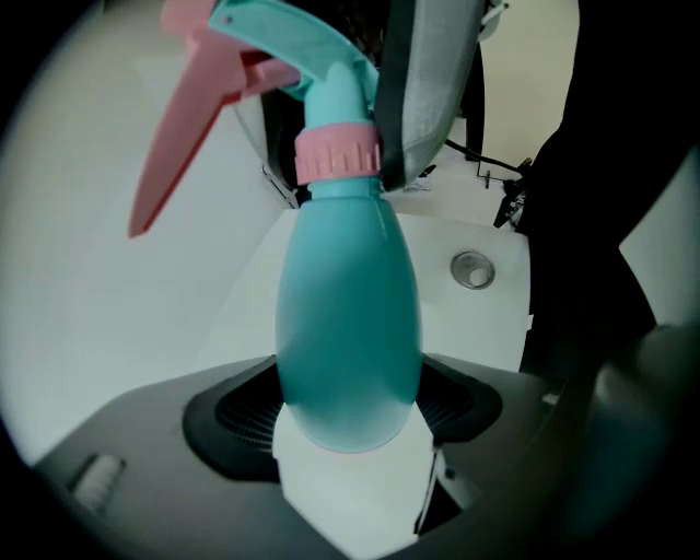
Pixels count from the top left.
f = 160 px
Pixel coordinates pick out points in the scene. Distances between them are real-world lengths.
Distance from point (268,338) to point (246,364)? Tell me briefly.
It comes to 26.6 cm.
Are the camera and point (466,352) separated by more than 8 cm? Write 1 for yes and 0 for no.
1
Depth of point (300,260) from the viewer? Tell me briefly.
Its depth is about 6.0 cm.
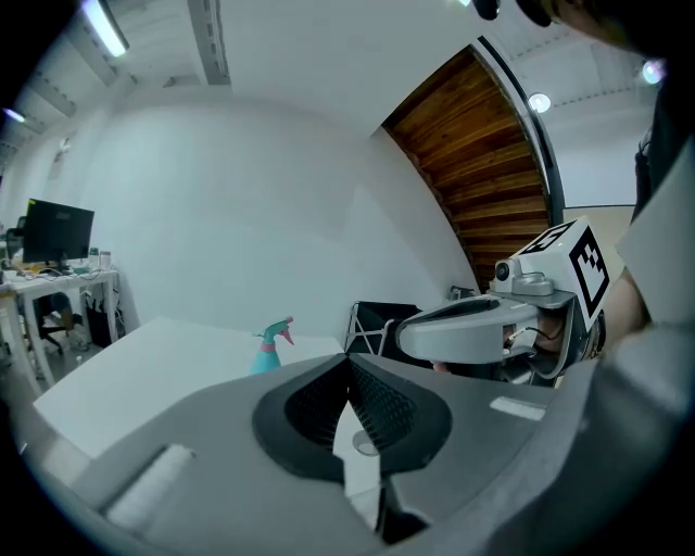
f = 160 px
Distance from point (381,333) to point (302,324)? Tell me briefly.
It comes to 68.5 cm.
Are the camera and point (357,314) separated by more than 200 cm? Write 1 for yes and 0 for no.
0
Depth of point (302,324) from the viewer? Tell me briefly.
Its depth is about 135.0 cm.
